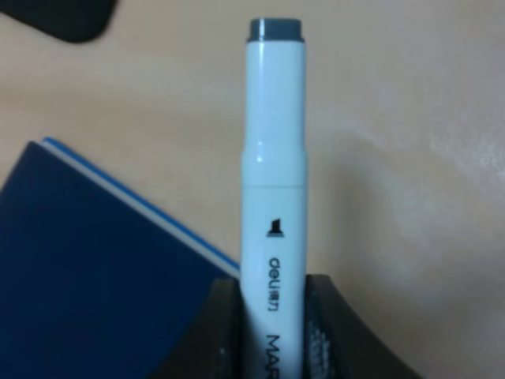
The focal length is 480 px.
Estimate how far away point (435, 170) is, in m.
0.24
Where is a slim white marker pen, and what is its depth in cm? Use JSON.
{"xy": [274, 157], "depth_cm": 10.2}
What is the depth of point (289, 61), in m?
0.10
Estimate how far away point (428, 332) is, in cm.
26.1
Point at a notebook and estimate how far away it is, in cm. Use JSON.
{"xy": [106, 279], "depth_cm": 23.4}
